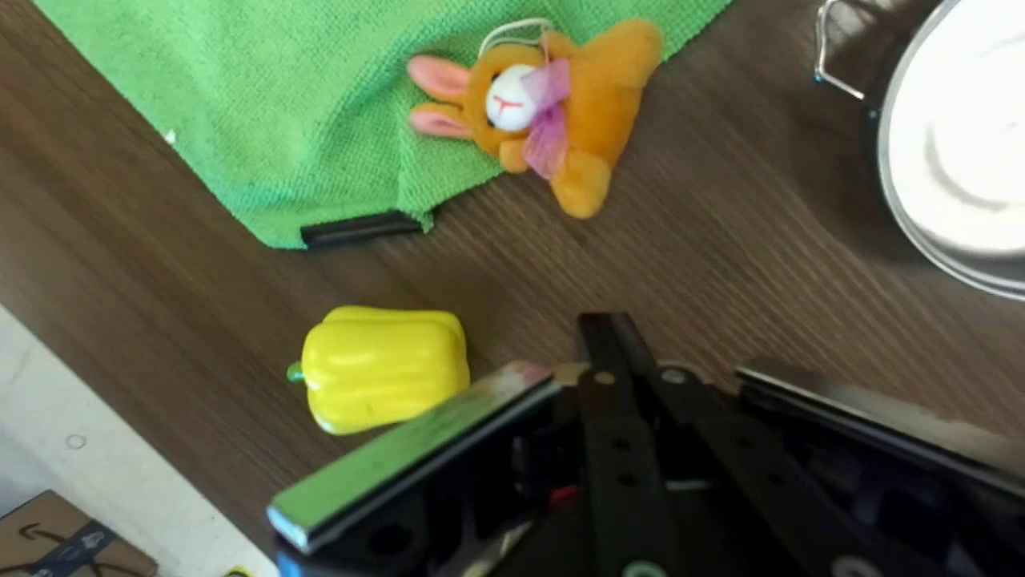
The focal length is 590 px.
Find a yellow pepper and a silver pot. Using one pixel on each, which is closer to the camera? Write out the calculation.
Yellow pepper: pixel (386, 369), depth ≈ 21.0 cm
Silver pot: pixel (957, 139), depth ≈ 18.9 cm
Depths: 18.9 < 21.0
Closer: silver pot
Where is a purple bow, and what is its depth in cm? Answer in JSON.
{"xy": [548, 132], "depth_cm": 18.0}
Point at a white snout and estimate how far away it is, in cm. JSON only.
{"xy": [504, 90], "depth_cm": 18.1}
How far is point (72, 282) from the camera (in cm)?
28.4
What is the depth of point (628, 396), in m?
0.121
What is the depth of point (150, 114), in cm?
25.0
